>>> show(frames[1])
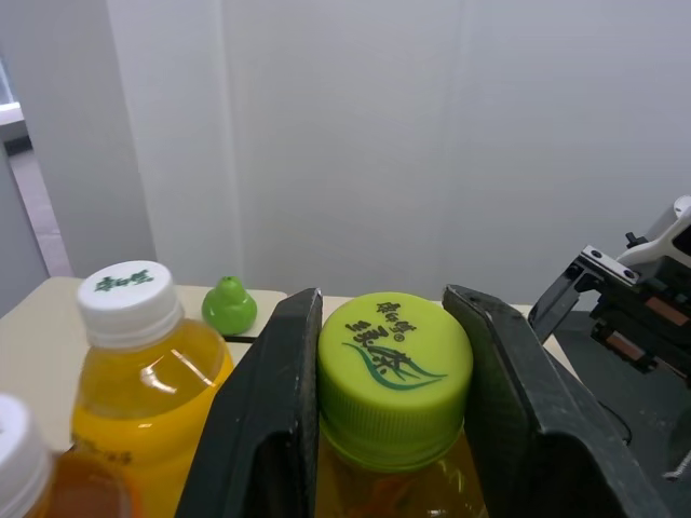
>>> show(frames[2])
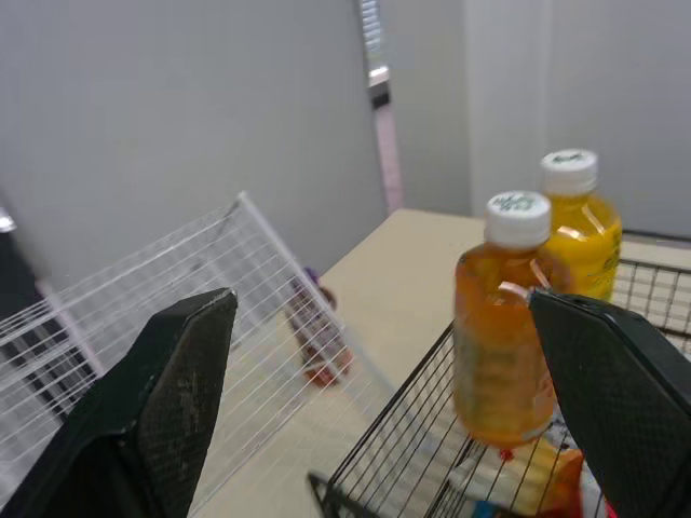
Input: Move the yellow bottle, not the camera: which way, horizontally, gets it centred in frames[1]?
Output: Right
